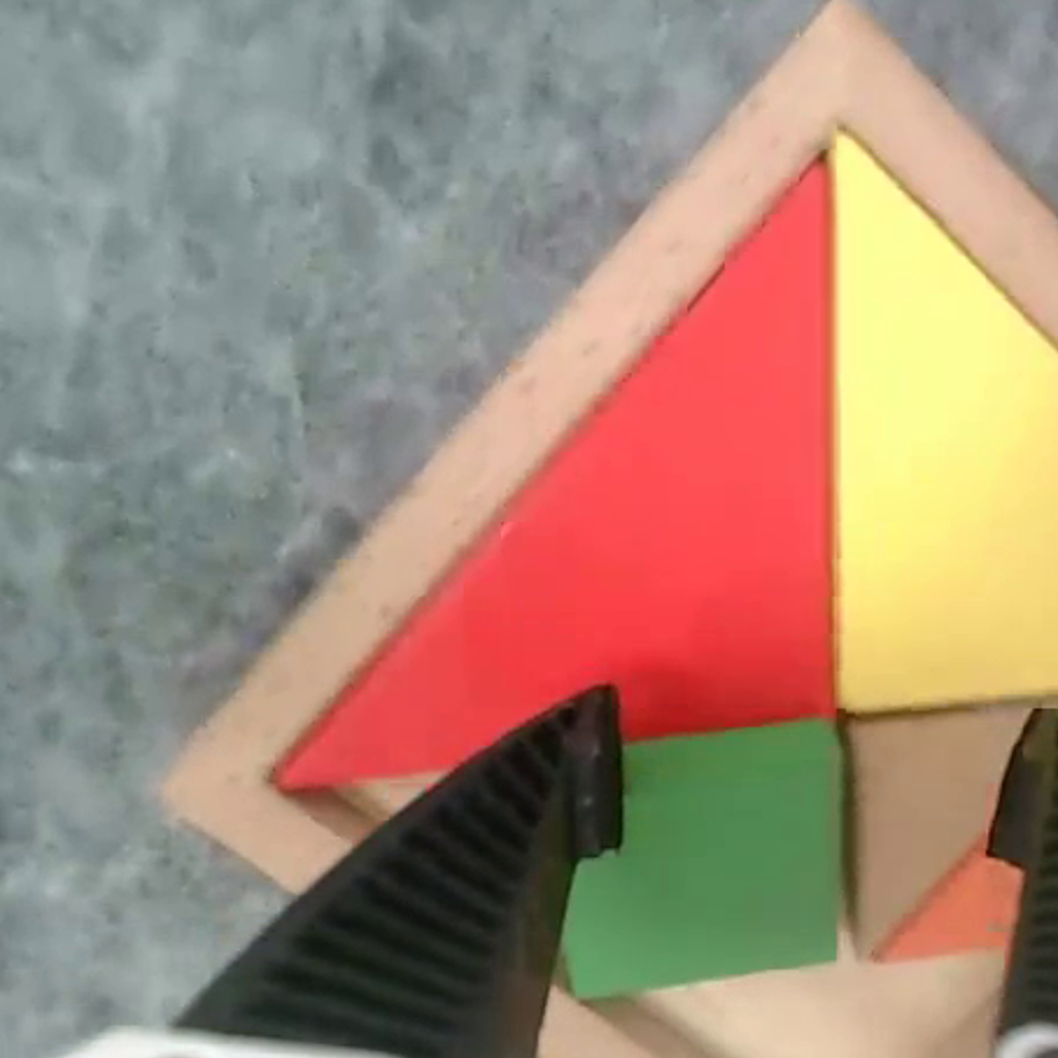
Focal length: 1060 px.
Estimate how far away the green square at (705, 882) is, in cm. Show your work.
Real size ≈ 3.3 cm
Endpoints: (686, 738), (718, 978)
Size in pixels = sqrt((718 - 686)^2 + (978 - 738)^2) = 242 px
Depth = focal length * real size / size in pixels = 1060 * 3.3 / 242 = 14.5 cm
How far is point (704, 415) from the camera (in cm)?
12.9
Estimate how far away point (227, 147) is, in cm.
12.5
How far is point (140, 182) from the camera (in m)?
0.125
